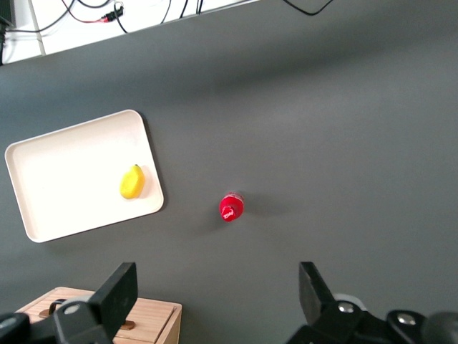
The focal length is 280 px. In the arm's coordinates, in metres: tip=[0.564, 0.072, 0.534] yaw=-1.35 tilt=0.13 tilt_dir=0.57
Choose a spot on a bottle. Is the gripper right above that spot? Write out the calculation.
Bottle: pixel (230, 208)
Going straight down, the gripper lands at: (239, 192)
Gap right in the picture ≈ -0.012 m
Gap up in the picture ≈ -0.018 m
Picture right, in the arm's axes = (cos(yaw), sin(yaw)) = (cos(-1.35), sin(-1.35)) = (0.219, -0.976)
Picture up, in the arm's axes = (-sin(yaw), cos(yaw)) = (0.976, 0.219)
Move = gap right × picture right + gap up × picture up = -0.012 × (0.219, -0.976) + (-0.018) × (0.976, 0.219) = (-0.020, 0.008) m
Target = tip + move = (0.564, 0.072) + (-0.020, 0.008) = (0.544, 0.080) m
Length of the move = √((-0.020)² + 0.008²) = 0.022 m
Lined up (within 0.02 m)? 0.022 ≥ 0.02, so no
